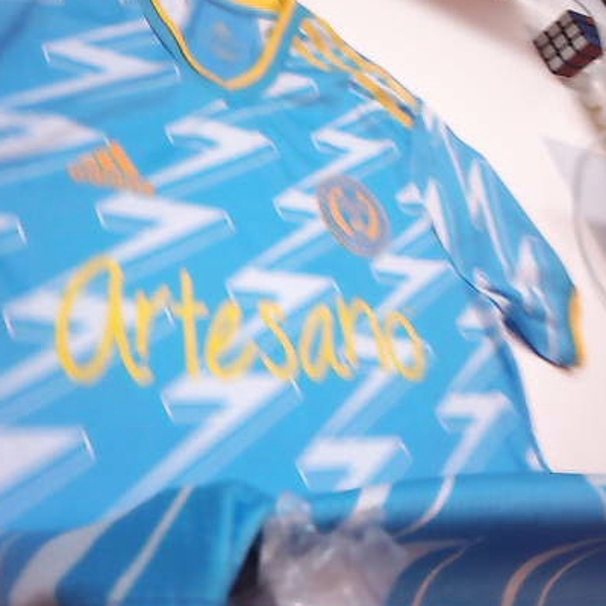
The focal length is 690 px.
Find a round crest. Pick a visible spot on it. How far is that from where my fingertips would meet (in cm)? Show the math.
Where the fingertips would meet: pixel (216, 571), depth ~ 9.5 cm
Round crest: pixel (350, 212), depth ~ 53.9 cm
Ahead = object depth - fingertip depth = 53.9 - 9.5 = 44.4 cm
Right of the fingertips ~ 6.2 cm
Down from the fingertips ~ -10.3 cm
Total distance = sqrt(ahead**2 + right**2 + down**2) = sqrt(44.4**2 + 6.2**2 + (-10.3)**2) = 46.0 cm
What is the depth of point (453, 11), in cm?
81.9
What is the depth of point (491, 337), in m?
0.581
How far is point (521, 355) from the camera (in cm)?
59.9
